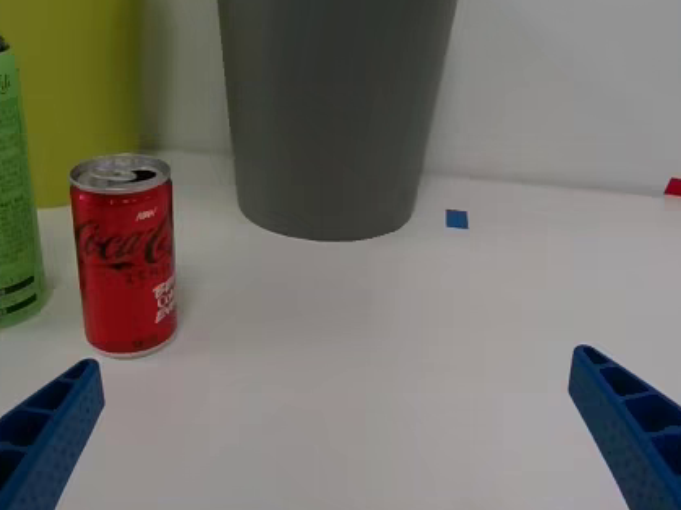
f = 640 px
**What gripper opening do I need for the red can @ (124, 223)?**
Around 50 mm, I'd say.

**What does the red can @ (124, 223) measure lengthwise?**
Somewhere around 113 mm.

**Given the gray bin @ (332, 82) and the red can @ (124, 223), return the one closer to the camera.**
That would be the red can.

